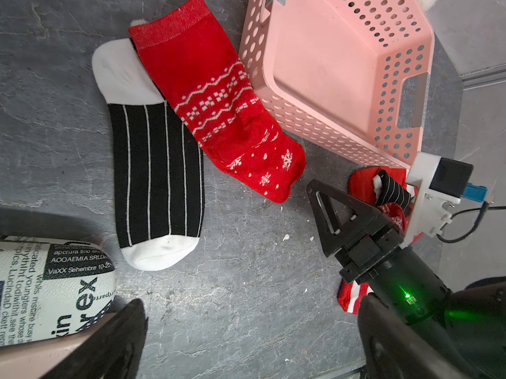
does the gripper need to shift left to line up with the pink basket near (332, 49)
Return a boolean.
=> false
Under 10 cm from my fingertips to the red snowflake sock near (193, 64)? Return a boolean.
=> false
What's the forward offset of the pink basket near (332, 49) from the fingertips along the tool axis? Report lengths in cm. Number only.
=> 32
